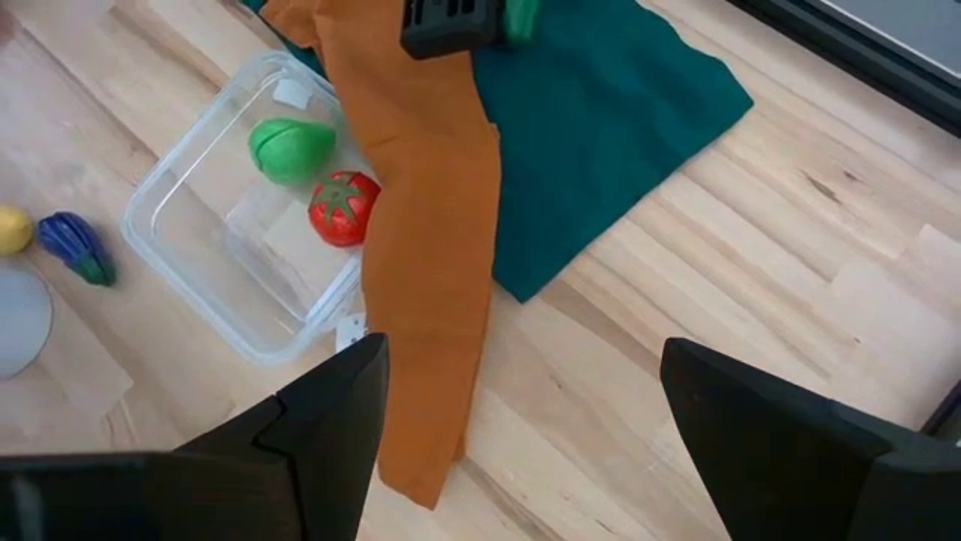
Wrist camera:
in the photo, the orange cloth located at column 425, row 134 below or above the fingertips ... above
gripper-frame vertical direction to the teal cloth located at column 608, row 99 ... up
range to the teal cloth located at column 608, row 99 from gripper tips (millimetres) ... 311
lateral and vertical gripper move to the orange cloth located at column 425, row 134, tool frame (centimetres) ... left: 4, up: 3
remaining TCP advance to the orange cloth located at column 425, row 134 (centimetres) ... 22
